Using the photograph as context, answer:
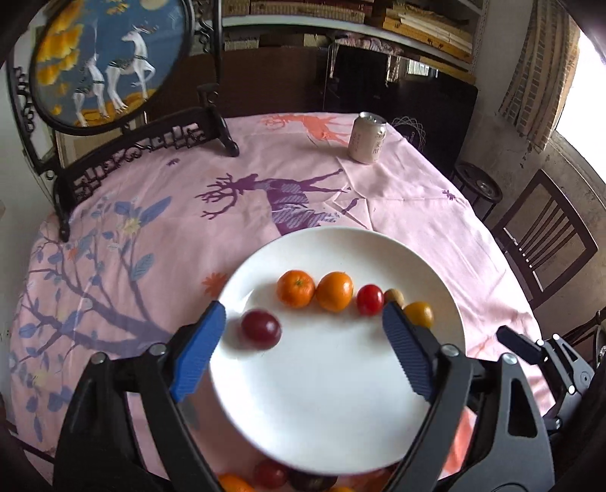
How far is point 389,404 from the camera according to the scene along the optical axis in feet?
0.571

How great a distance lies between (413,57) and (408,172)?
1.055 metres

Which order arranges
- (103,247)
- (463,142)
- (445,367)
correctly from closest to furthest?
1. (445,367)
2. (103,247)
3. (463,142)

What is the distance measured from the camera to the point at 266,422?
15.0 centimetres

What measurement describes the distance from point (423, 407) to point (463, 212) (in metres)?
0.339

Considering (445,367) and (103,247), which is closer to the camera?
(445,367)

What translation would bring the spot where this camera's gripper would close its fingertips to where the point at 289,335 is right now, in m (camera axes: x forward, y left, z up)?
(0.084, 0.013, -0.058)

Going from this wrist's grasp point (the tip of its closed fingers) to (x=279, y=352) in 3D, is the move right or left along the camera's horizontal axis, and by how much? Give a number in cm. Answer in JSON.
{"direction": "left", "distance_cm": 2.2}

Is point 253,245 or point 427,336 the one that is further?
point 253,245

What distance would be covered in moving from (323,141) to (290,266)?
12.88 inches

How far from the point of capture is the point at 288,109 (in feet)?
3.252

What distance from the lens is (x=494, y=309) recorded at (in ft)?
0.779

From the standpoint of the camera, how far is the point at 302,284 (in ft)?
0.717

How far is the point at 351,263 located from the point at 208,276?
16.5 centimetres

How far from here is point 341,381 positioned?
18.9cm

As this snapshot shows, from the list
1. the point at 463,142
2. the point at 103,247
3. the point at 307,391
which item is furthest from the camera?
the point at 463,142

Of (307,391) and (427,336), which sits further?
(307,391)

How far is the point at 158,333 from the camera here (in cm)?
20.0

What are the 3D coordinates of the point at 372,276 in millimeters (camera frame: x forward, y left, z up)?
(261, -81, -42)

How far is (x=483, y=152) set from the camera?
3.588ft

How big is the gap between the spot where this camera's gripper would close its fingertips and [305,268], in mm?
124

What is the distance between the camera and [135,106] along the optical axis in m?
0.275

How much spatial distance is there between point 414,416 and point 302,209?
0.952ft

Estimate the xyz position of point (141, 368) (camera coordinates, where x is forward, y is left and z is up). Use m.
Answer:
(0.058, 0.057, -0.045)

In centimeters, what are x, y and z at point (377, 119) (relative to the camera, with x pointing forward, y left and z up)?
(38.2, -14.1, 22.9)

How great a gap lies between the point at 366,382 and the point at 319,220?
0.208 meters

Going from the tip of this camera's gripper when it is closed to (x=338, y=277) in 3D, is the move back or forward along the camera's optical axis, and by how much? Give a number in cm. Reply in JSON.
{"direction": "forward", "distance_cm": 9.3}
